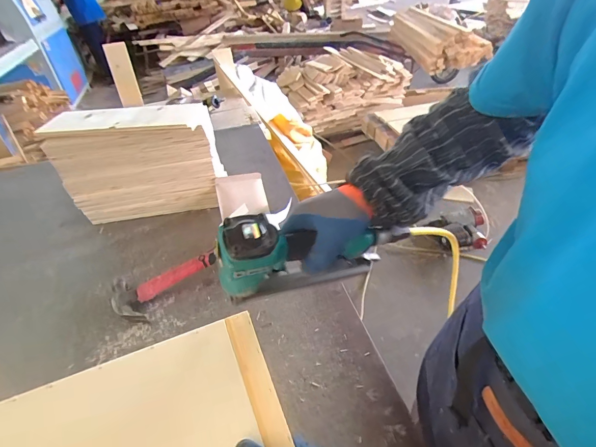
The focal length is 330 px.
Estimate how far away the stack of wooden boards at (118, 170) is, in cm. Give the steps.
Endpoints: (43, 152), (213, 128)
Actual size ≈ 43.1 cm
Size in the image = √((213 − 43)² + (152 − 128)²) = 172 px
Depth = focal length × actual size ÷ size in the image = 330 × 43.1 ÷ 172 = 82.7 cm
